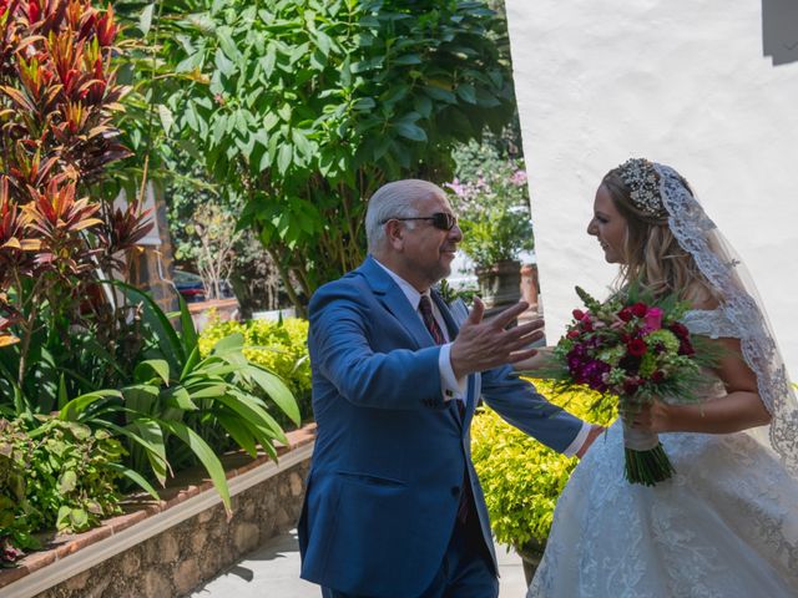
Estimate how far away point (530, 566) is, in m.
4.80
